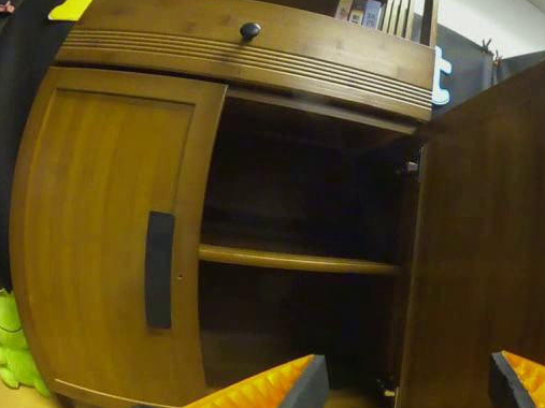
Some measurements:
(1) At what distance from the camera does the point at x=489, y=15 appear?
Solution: Looks like 57.0 in.
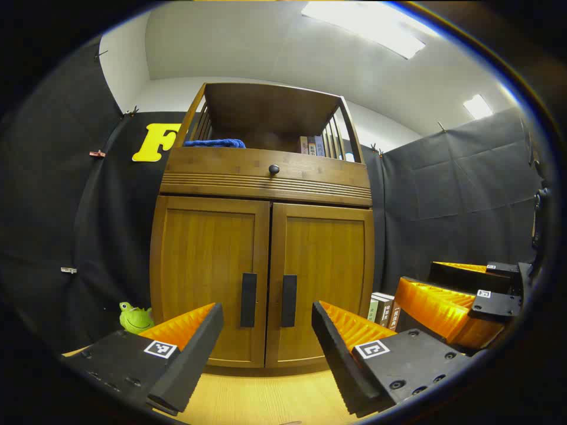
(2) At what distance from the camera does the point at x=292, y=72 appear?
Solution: Looks like 63.3 in.
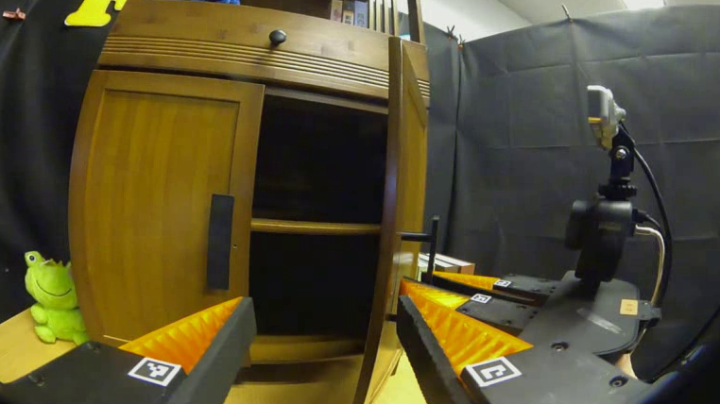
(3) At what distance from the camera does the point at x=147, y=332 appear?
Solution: Looks like 14.1 in.
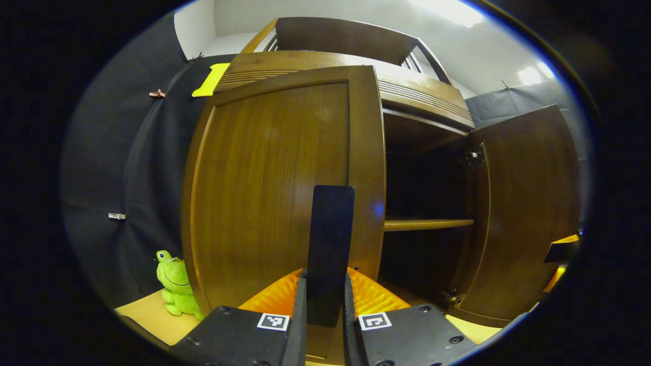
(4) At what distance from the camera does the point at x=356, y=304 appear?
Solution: Looks like 3.0 in.
